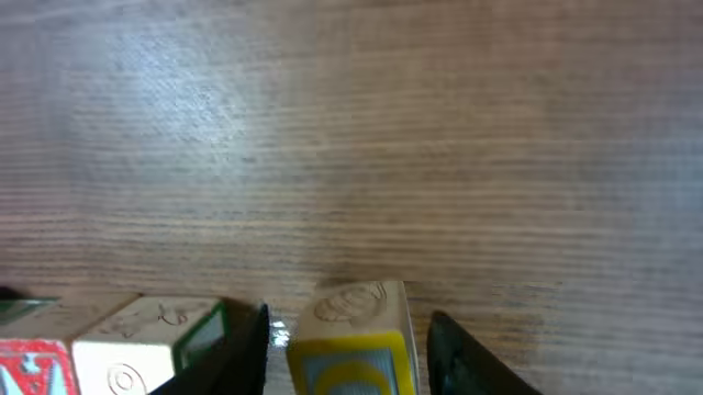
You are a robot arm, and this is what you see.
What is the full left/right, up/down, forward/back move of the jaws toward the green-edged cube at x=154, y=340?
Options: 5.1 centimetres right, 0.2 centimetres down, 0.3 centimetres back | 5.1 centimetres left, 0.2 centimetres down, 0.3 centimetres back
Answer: 5.1 centimetres left, 0.2 centimetres down, 0.3 centimetres back
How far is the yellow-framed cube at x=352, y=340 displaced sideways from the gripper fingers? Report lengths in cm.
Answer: 0.1 centimetres right
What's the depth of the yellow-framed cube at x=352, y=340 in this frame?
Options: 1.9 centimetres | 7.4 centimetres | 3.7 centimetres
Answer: 7.4 centimetres
